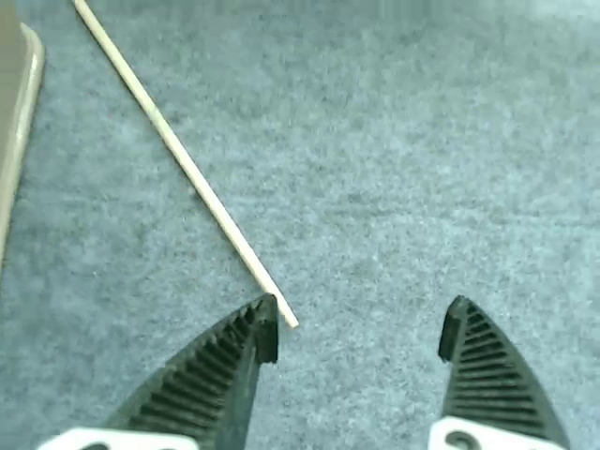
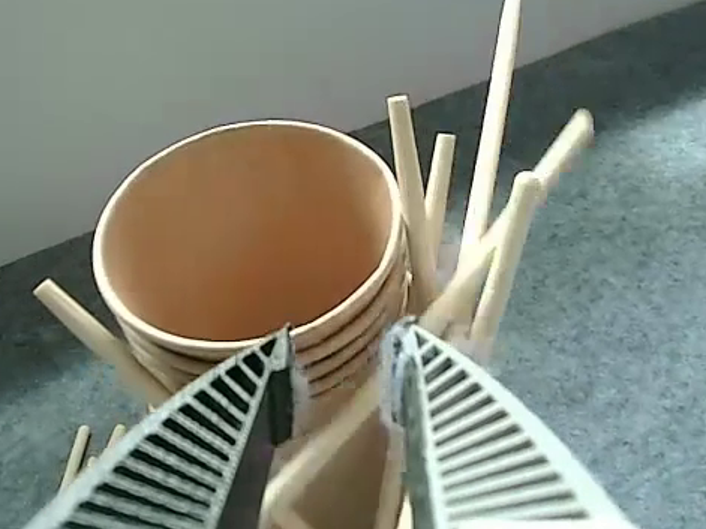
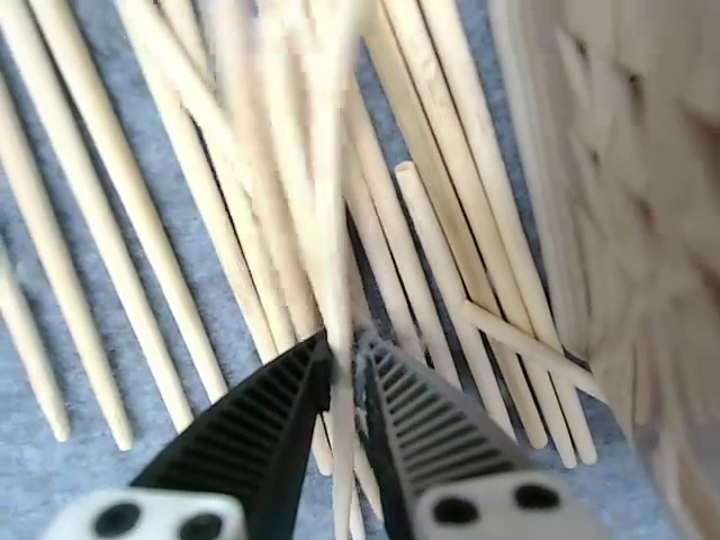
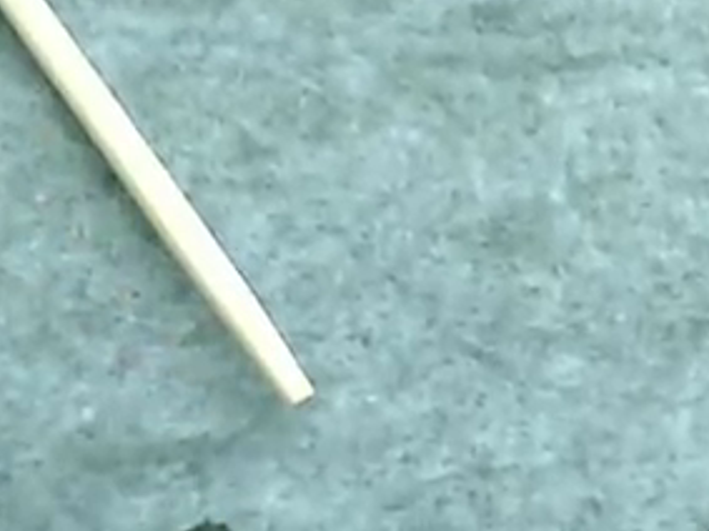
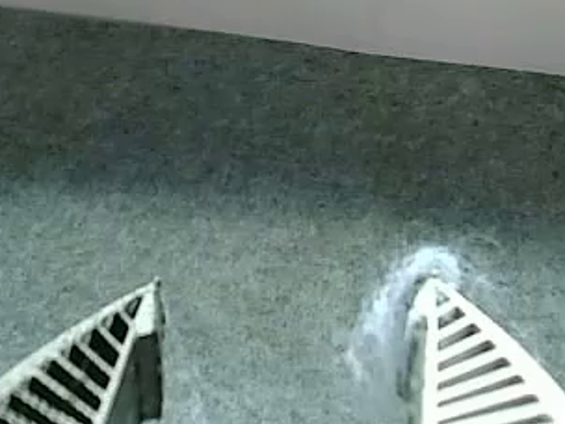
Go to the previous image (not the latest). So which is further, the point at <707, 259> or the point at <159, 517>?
the point at <707, 259>
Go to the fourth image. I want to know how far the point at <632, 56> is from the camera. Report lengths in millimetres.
174 mm
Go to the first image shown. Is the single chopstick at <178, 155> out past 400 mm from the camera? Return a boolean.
false
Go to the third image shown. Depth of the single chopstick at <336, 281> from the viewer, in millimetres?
121 mm
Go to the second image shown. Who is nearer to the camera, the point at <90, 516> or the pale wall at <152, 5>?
the point at <90, 516>
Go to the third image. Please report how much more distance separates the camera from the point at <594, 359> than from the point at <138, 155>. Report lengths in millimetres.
33 mm
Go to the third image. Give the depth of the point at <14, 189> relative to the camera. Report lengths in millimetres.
108 mm
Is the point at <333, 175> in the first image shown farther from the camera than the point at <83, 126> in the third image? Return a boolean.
true
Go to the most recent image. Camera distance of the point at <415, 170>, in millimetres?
423 mm
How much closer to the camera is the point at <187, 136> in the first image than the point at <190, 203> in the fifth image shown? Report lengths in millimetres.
221 mm
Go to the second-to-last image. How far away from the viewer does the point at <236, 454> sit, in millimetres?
148 mm
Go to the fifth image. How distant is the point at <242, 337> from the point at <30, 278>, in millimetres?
109 mm
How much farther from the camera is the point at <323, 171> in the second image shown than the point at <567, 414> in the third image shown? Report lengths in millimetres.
33 mm
